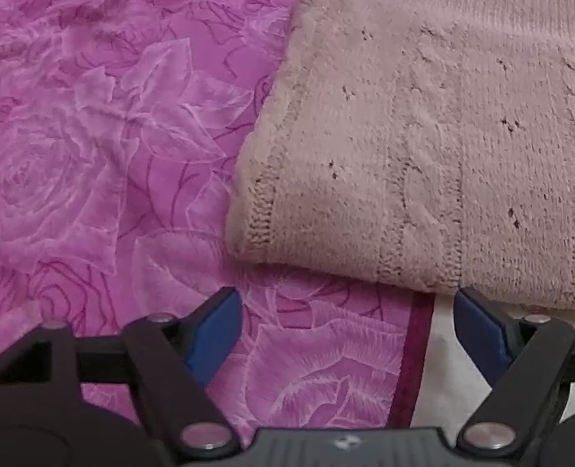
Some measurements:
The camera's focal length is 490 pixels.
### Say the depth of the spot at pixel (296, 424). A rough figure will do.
About 17 centimeters

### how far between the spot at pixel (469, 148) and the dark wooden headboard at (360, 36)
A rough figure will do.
No dark wooden headboard in view

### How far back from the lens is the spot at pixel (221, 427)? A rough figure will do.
About 7 centimeters

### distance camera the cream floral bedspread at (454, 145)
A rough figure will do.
No cream floral bedspread visible

